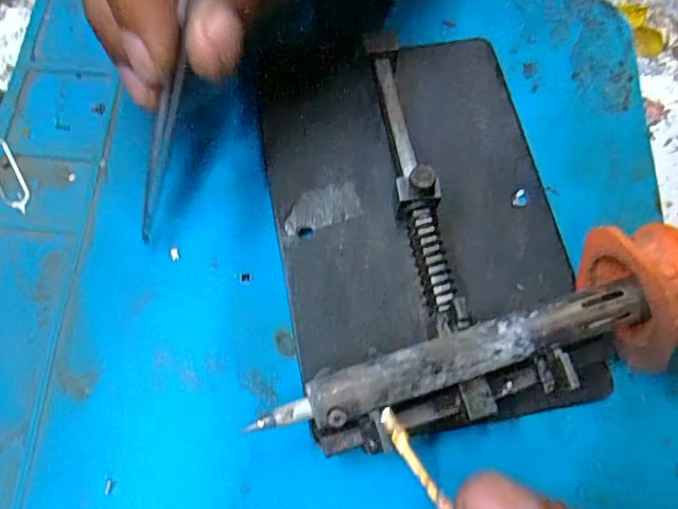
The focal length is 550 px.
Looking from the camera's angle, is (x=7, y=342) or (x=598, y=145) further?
(x=598, y=145)

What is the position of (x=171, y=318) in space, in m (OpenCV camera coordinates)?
(-0.046, 0.018, 0.149)

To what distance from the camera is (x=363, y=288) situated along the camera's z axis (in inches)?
6.02

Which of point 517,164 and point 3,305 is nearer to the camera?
point 3,305

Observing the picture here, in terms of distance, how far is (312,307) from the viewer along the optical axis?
15.0 centimetres

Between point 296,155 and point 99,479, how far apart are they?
101mm

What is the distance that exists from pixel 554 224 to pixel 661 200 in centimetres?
3.5

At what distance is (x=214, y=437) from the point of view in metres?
0.14

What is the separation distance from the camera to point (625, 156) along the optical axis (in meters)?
0.17

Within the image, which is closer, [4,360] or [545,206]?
[4,360]

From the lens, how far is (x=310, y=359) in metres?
0.14

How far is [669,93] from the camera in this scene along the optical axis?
183mm

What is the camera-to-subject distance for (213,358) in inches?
5.73

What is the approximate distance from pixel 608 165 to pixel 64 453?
0.17 metres

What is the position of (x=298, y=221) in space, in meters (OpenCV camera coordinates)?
(-0.012, -0.009, 0.158)

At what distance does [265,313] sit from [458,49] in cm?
10.8

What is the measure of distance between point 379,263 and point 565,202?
59mm

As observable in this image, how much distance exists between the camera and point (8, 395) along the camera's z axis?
138 millimetres

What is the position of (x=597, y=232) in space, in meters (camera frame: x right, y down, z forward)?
(0.062, -0.005, 0.135)

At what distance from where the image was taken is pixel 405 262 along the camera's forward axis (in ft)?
0.51

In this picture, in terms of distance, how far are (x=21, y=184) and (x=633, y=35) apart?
200 millimetres
